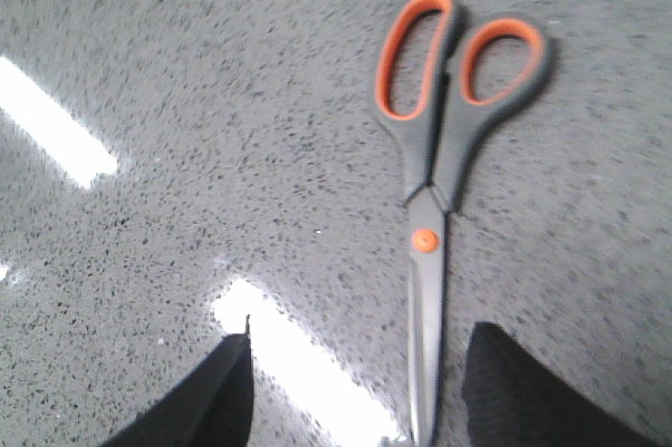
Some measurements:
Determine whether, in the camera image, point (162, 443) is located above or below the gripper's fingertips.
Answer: below
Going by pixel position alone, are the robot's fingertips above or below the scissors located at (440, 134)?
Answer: below
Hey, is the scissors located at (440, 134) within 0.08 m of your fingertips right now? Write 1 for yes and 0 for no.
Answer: 0
